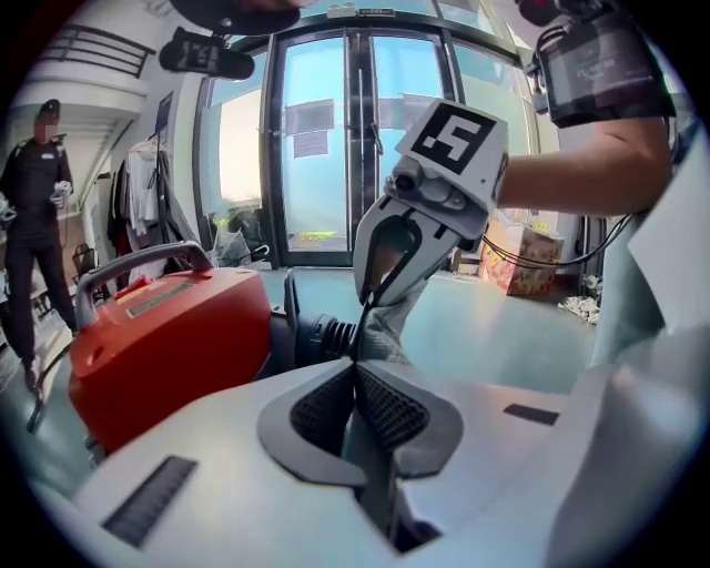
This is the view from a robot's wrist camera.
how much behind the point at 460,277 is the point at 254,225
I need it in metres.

0.3 metres

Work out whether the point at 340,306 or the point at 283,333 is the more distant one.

the point at 340,306

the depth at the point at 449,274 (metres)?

1.3 metres

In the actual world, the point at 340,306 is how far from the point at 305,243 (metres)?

0.8 metres

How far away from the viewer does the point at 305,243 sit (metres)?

1.5 metres

